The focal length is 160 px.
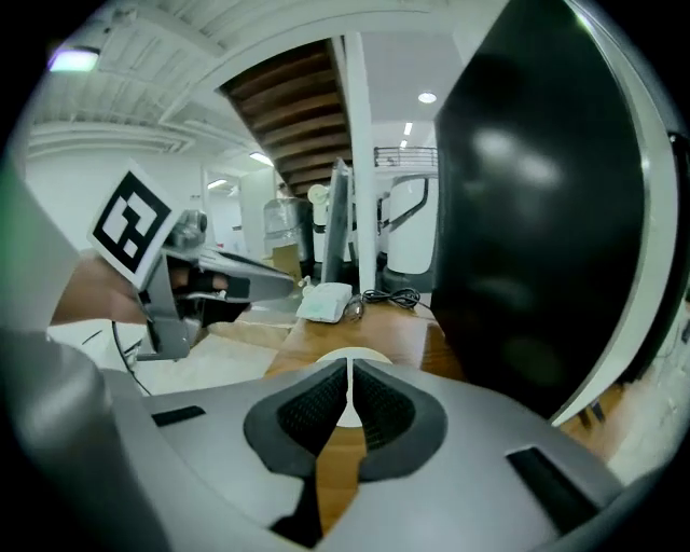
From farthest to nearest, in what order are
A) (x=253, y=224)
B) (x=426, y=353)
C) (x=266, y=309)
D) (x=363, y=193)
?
(x=253, y=224), (x=266, y=309), (x=363, y=193), (x=426, y=353)

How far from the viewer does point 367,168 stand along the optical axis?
43.10 inches

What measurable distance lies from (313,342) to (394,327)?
0.216m

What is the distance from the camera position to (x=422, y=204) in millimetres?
1224

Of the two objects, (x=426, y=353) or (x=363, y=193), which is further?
(x=363, y=193)

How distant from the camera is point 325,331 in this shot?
0.429 meters

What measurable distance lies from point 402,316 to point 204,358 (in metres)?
2.325

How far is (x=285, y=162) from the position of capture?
2.674m

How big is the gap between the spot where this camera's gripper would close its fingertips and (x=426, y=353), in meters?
0.315

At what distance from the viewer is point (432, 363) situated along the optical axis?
0.988 ft

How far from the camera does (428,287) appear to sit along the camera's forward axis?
140.5 centimetres

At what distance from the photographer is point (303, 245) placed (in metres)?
2.449

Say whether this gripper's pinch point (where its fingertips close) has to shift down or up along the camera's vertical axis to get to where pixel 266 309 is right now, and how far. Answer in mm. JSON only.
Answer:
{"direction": "down", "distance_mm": 319}

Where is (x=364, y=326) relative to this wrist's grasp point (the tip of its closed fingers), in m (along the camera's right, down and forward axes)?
(0.060, 0.077, 0.326)

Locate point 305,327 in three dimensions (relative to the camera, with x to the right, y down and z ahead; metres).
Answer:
(-0.115, 0.140, 0.451)

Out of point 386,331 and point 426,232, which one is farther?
point 426,232

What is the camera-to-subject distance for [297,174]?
116.94 inches

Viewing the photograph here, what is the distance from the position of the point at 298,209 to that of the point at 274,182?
202.7 cm

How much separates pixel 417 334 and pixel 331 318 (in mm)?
229

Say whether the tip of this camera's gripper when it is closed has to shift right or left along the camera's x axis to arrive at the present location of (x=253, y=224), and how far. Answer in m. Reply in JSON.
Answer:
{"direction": "left", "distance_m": 2.446}

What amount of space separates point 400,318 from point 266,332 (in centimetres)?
158.5

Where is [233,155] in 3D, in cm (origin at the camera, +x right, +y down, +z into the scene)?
(-276.8, -303.8, 297.0)

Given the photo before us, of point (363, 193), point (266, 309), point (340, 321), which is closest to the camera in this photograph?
point (340, 321)

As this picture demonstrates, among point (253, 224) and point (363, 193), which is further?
point (253, 224)

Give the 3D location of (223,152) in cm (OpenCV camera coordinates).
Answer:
(-285.9, -296.4, 270.2)

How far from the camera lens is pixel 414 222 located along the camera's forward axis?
1299 mm

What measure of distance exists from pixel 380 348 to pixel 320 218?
201.7 cm
